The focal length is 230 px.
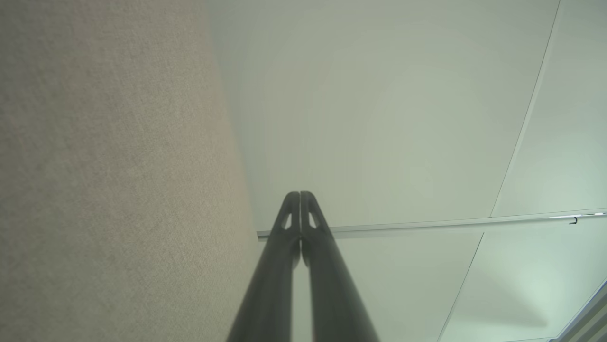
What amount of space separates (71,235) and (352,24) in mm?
712

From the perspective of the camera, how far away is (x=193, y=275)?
250mm

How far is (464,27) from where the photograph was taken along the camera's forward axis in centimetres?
57.5

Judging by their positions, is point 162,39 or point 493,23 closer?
point 162,39

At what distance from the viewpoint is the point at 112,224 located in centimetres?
15.7

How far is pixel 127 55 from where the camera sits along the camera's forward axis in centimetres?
17.7

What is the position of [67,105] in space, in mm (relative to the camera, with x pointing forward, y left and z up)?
(130, 138, 44)

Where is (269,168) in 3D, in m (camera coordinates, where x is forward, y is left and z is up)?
(0.831, 0.121, 0.041)

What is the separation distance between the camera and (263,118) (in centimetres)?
74.5

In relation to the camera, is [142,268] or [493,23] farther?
[493,23]

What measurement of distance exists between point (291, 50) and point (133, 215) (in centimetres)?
60.7

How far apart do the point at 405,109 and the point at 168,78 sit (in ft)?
2.177

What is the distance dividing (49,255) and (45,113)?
77 millimetres

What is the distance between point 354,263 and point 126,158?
1016 millimetres

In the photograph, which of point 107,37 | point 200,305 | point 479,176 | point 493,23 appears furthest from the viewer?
point 479,176

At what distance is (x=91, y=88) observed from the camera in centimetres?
14.5

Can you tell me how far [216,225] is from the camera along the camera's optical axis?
1.033ft

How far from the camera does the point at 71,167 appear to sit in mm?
131

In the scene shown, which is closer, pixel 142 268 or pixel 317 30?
pixel 142 268

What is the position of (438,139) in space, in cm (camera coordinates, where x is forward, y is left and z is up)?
(73.3, -43.2, 12.9)

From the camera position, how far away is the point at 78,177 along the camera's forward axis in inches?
5.33

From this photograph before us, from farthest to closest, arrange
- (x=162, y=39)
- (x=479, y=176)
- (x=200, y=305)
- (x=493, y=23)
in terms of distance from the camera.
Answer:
1. (x=479, y=176)
2. (x=493, y=23)
3. (x=200, y=305)
4. (x=162, y=39)

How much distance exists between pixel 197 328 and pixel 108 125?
0.730 ft
